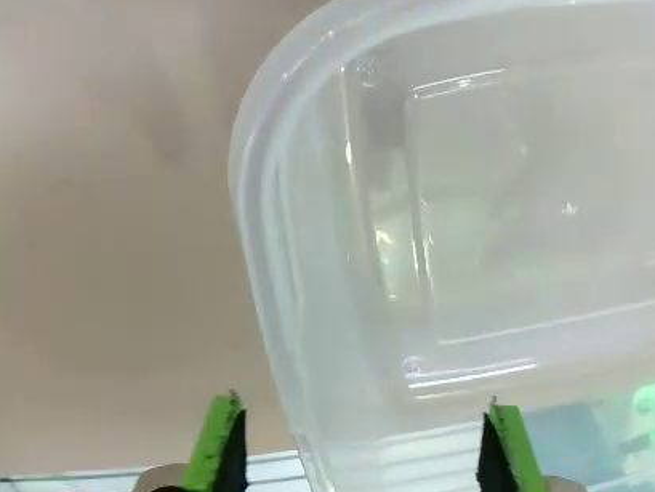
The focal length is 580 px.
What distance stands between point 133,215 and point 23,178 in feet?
0.14

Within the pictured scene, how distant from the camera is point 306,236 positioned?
205mm

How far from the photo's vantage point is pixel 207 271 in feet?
0.71

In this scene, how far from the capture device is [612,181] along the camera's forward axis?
208mm

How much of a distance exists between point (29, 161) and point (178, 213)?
5.8cm

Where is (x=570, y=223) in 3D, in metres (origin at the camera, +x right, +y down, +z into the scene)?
(0.096, -0.010, 0.217)

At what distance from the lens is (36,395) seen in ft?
0.79

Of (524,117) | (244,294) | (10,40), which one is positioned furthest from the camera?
(244,294)

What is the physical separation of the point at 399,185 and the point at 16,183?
139 millimetres

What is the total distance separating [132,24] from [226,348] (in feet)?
0.43

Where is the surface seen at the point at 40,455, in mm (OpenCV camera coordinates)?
(-150, 107, 263)

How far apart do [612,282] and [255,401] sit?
0.17 meters

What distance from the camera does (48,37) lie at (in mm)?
167

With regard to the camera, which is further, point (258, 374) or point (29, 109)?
point (258, 374)

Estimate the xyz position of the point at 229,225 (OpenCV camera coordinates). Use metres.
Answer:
(-0.035, -0.008, 0.208)

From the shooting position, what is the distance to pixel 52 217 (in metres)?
0.20

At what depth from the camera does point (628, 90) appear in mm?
190

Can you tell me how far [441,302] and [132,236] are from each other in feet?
0.40

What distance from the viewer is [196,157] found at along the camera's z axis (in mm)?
194

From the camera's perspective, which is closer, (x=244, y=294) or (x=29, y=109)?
(x=29, y=109)

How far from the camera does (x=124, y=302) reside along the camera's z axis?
0.22 meters

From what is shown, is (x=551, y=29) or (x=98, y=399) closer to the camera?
(x=551, y=29)

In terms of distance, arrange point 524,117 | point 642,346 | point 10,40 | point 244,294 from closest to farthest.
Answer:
point 10,40, point 524,117, point 244,294, point 642,346
